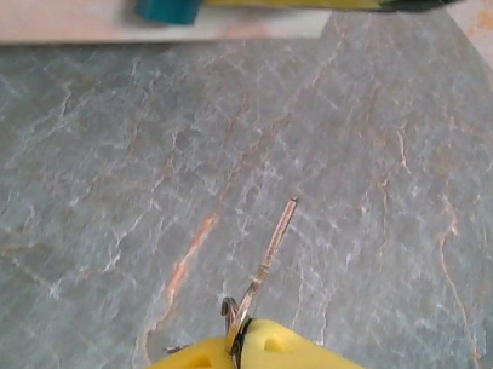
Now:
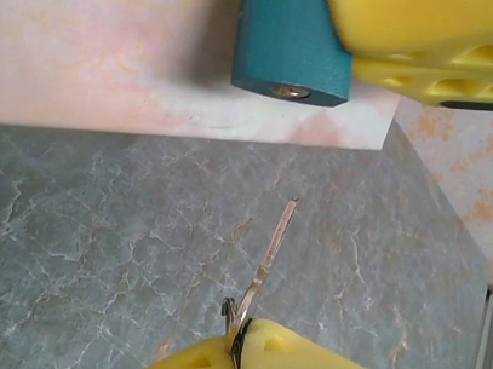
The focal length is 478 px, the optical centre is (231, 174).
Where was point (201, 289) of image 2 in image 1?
[242, 174]
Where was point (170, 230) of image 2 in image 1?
[209, 123]
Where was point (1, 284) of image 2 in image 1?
[63, 166]
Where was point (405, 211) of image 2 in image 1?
[459, 107]
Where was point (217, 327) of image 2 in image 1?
[258, 206]
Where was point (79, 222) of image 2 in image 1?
[125, 116]
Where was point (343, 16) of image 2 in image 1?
moved
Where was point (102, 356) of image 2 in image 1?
[153, 225]
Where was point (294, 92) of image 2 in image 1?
moved
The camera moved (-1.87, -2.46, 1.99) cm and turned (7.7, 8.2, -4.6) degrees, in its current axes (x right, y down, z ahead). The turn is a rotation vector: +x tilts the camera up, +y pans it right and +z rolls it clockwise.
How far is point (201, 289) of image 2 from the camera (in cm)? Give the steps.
Match in image 1: (242, 174)
Lens distortion: small
Without the rotation = (242, 174) rotated by (-7.7, -8.2, 4.6) degrees = (170, 237)
Disparity in y = 237 − 289 = -52 px
Pixels from centre = 237 − 174 = 63 px
Depth = (focal length × move down − pixels from centre × move ahead) / disparity = (478 × (-2.46) − 63 × 1.99) / (-52) = (-1175.88 − 125.37) / (-52) = -1301.25 / (-52) = 25.0 cm
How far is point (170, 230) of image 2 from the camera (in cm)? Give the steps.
Match in image 1: (209, 123)
Lens distortion: small
Without the rotation = (209, 123) rotated by (-7.7, -8.2, 4.6) degrees = (141, 183)
Disparity in y = 183 − 230 = -47 px
Pixels from centre = 183 − 174 = 9 px
Depth = (focal length × move down − pixels from centre × move ahead) / disparity = (478 × (-2.46) − 9 × 1.99) / (-47) = (-1175.88 − 17.91) / (-47) = -1193.79 / (-47) = 25.4 cm
